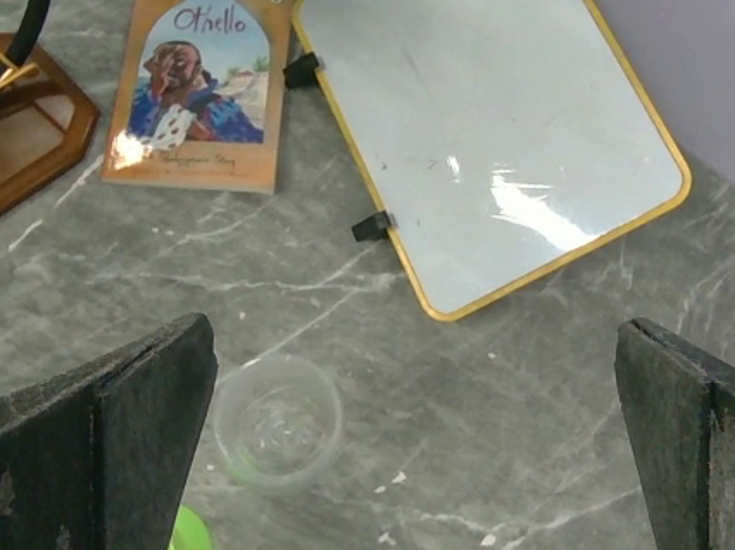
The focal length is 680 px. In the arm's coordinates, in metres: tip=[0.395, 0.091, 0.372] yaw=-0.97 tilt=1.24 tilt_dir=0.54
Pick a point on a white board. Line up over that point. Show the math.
White board: at (502, 126)
Spot straight below the gripper: (340, 443)
Gap right in the picture: about 0.100 m
Gap up in the picture: about 0.217 m
Picture right, in the arm's axes = (cos(yaw), sin(yaw)) = (cos(-0.97), sin(-0.97)) = (0.565, -0.825)
Picture up, in the arm's axes = (-sin(yaw), cos(yaw)) = (0.825, 0.565)
Move = gap right * picture right + gap up * picture up = 0.100 * (0.565, -0.825) + 0.217 * (0.825, 0.565) = (0.236, 0.040) m
Goal = tip + move = (0.395, 0.091) + (0.236, 0.040) = (0.631, 0.131) m
Length of the move = sqrt(0.236^2 + 0.040^2) = 0.239 m
Lined up already (within 0.02 m)? 0.239 >= 0.02, so no
